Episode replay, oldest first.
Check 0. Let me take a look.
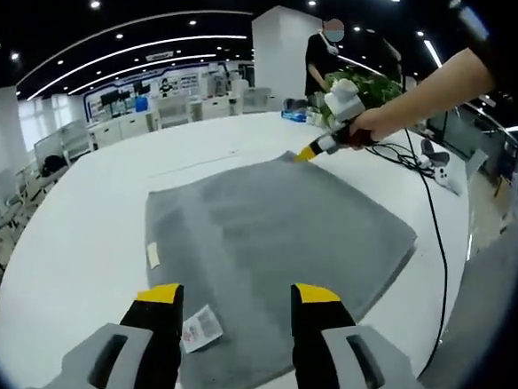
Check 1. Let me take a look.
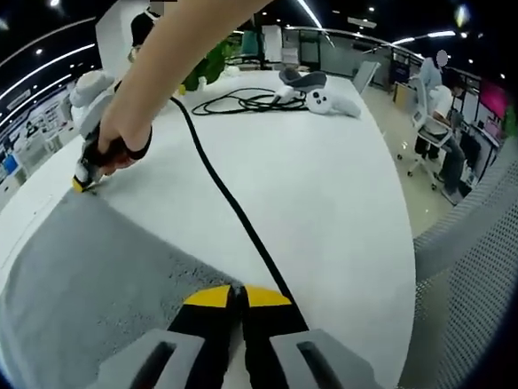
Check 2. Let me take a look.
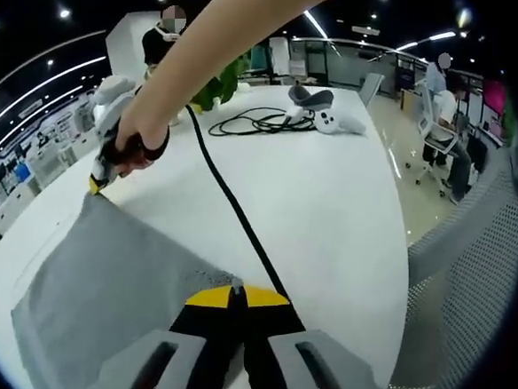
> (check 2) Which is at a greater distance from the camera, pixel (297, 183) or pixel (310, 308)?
pixel (297, 183)
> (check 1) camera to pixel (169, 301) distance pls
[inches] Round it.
4
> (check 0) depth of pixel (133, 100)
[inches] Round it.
162
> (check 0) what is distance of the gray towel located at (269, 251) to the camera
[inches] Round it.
9
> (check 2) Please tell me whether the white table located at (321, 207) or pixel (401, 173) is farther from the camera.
pixel (401, 173)
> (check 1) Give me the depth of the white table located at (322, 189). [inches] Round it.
8
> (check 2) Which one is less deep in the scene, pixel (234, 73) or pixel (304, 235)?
pixel (304, 235)
